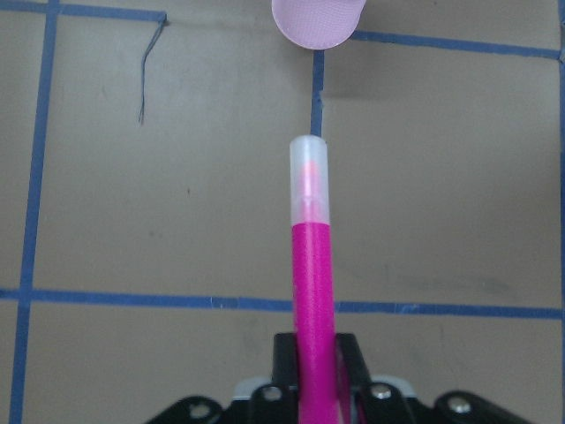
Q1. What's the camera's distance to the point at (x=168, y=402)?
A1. 34.3 cm

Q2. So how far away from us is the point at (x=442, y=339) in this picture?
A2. 36.4 cm

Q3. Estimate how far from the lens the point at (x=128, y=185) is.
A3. 35.4 cm

